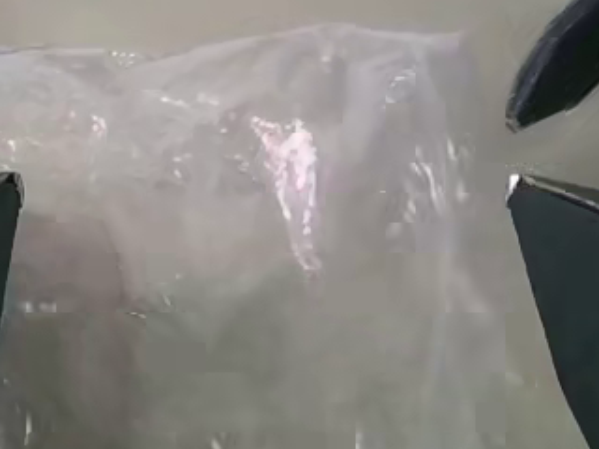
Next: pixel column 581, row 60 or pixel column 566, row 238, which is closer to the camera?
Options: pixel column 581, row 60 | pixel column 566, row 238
pixel column 566, row 238
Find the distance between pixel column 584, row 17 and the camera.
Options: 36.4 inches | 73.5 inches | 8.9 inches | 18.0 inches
8.9 inches
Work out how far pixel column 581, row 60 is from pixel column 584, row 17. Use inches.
0.5 inches
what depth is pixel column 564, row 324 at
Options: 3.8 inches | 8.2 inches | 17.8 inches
3.8 inches
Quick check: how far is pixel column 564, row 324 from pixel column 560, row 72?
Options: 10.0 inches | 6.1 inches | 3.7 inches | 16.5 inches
6.1 inches
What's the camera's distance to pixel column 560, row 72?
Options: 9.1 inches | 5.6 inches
9.1 inches
